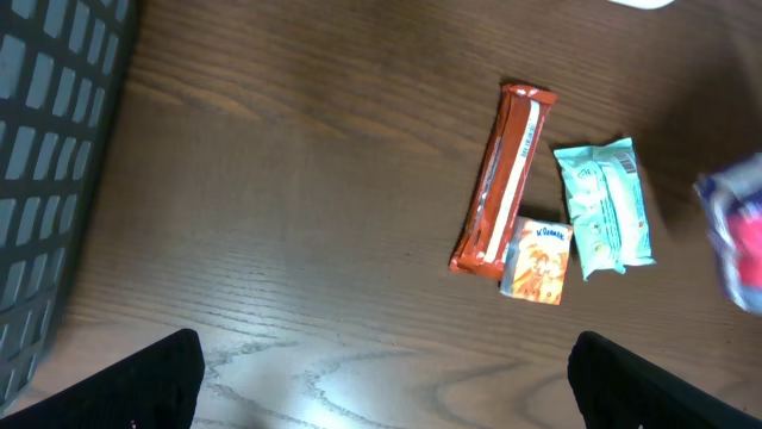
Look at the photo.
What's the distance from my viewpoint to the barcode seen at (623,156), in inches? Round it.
~13 inches
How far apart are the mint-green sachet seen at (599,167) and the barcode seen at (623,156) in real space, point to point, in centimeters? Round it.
~2 centimeters
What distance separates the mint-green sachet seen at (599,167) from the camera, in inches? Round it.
~14 inches
